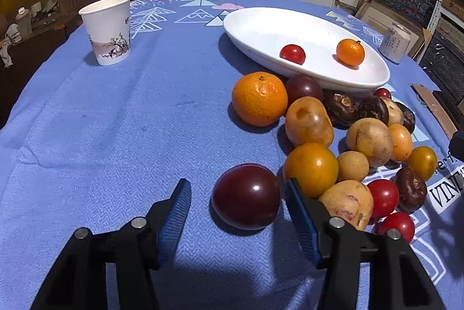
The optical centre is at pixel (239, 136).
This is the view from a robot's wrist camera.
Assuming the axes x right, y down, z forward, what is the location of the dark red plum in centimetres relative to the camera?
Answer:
[0.4, 3.1, 9.7]
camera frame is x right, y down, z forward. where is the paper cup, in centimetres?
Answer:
[-15.8, -12.5, 18.9]
